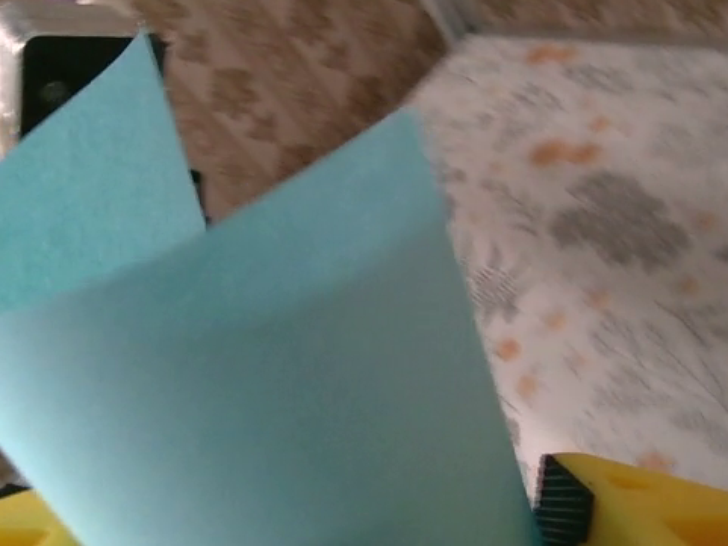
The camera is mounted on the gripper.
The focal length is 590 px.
Find the distance between the spot at pixel <61, 14> and the camera.
A: 97 mm
B: 183 mm
C: 52 mm
-> B: 183 mm
If I'm looking through this camera, how far away is the spot at pixel <421, 106>?
A: 778 mm
B: 1681 mm
C: 360 mm
-> A: 778 mm
camera to the spot at pixel <354, 511> distance pls
A: 7 mm
B: 29 mm
C: 61 mm
D: 14 mm
-> C: 61 mm
Need to know how much deeper the spot at pixel <538, 229> is than the spot at pixel <456, 313>.
A: 471 mm
B: 106 mm
C: 286 mm
D: 174 mm
-> A: 471 mm
distance camera the spot at pixel <282, 103>
A: 395 mm
B: 793 mm
-> B: 793 mm
What's the distance between the spot at pixel <61, 14> and the spot at pixel <271, 82>?
A: 303 mm
B: 617 mm
C: 2572 mm
D: 1260 mm
-> B: 617 mm
